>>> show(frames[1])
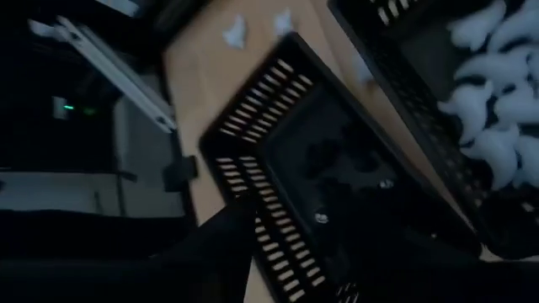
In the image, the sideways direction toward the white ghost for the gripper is right.
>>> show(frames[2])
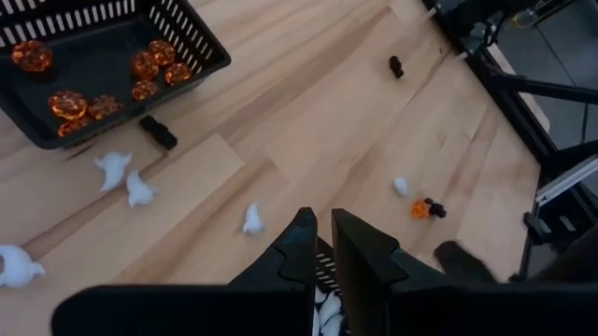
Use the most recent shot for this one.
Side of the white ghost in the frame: left.
